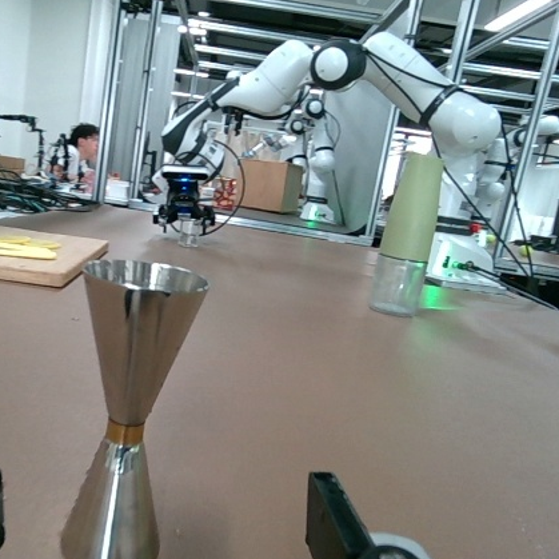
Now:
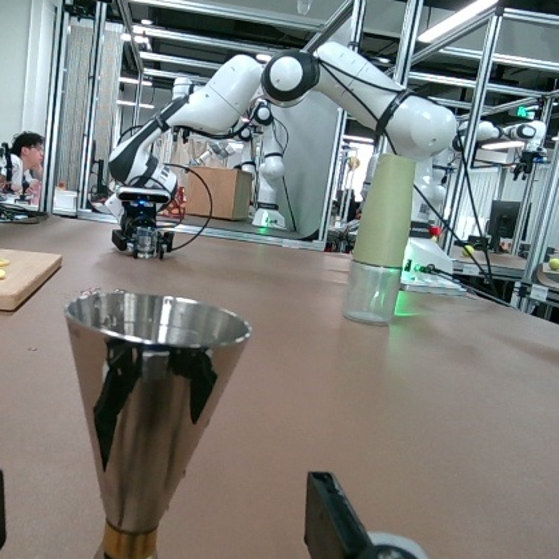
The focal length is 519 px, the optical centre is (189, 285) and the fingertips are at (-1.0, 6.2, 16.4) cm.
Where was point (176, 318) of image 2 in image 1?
[161, 279]
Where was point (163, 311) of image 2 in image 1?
[152, 273]
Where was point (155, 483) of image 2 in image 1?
[141, 386]
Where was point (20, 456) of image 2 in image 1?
[58, 397]
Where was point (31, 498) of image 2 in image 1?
[65, 425]
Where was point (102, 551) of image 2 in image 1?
[107, 440]
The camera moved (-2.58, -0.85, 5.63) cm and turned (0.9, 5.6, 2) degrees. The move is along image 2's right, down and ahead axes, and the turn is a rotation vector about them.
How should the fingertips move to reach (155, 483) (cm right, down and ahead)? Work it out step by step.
Match in image 1: (141, 386)
Lens distortion: small
With the camera's turn undone = (141, 386) rotated by (-0.9, -5.6, -2) degrees = (93, 398)
Parallax in y = 398 − 483 = -85 px
Pixels from centre = 398 − 285 = 113 px
Depth = (focal length × move down − pixels from centre × move ahead) / parallax = (519 × (-0.85) − 113 × 5.63) / (-85) = (-441.15 − 636.19) / (-85) = -1077.34 / (-85) = 12.7 cm
Right of the camera = (x − centre x) × depth / focal length = (155 − 189) × 12.7 / 519 = -0.8 cm
Down from the camera = (y − centre y) × depth / focal length = (483 − 285) × 12.7 / 519 = 4.8 cm
From the fingertips = (right, down, depth) − fingertips = (-0.8, 4.8, 12.7) − (-1.0, 6.2, 16.4) = (0.2, -1.4, -3.7) cm
Would closing now pinch that exact spot? maybe
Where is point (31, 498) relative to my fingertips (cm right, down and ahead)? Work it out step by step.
Match in image 1: (65, 425)
Lens distortion: small
With the camera's turn undone = (65, 425) rotated by (-0.9, -5.6, -2) degrees = (15, 443)
Parallax in y = 443 − 498 = -55 px
Pixels from centre = 443 − 285 = 158 px
Depth = (focal length × move down − pixels from centre × move ahead) / parallax = (519 × (-0.85) − 158 × 5.63) / (-55) = (-441.15 − 889.54) / (-55) = -1330.69 / (-55) = 24.2 cm
Right of the camera = (x − centre x) × depth / focal length = (31 − 189) × 24.2 / 519 = -7.4 cm
Down from the camera = (y − centre y) × depth / focal length = (498 − 285) × 24.2 / 519 = 9.9 cm
From the fingertips = (right, down, depth) − fingertips = (-7.4, 9.9, 24.2) − (-1.0, 6.2, 16.4) = (-6.4, 3.7, 7.8) cm
Would closing now pinch that exact spot? no
